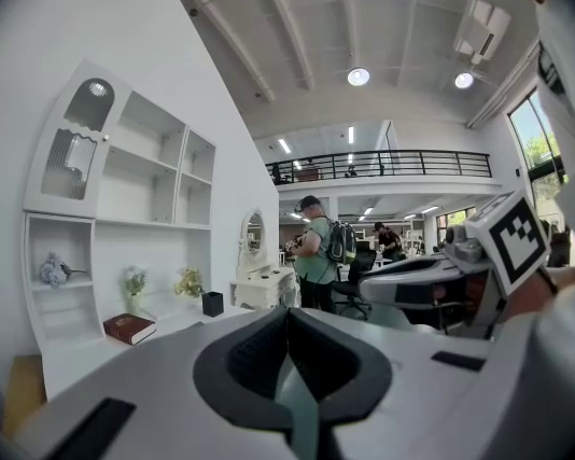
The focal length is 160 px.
**Question:** Using depth, how far is the mezzanine railing at <396, 162> from the spot at <249, 292> (feet)? No need to be exact.
**Answer:** 17 ft

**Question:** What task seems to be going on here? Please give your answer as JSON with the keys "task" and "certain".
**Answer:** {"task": "unclear; the gripper is near a white desk with shelves, and no object is plainly held in its jaws", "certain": false}

**Question:** How far off is the spot at <249, 292> from whoever took this picture (feet)? No need to be exact.
**Answer:** 5 ft

**Question:** Range to the mezzanine railing at <396, 162> (feet)? No need to be exact.
**Answer:** 14 ft

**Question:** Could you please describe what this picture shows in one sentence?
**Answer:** A wide-angle view over a gripper's dark jaws shows a bright, high-ceilinged room with a white shelving unit holding flowers and a brown book, people in the background, and a balcony with a black railing above.

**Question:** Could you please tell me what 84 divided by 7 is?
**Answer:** 84 divided by 7 is 12.

